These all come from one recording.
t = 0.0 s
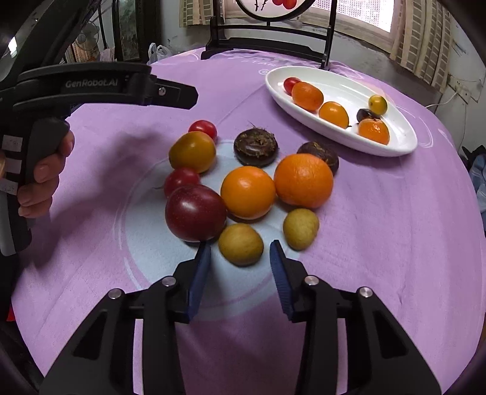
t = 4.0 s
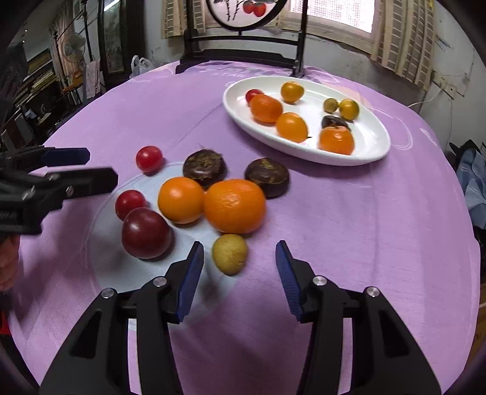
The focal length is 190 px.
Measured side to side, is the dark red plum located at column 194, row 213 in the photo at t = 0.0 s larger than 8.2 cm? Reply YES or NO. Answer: NO
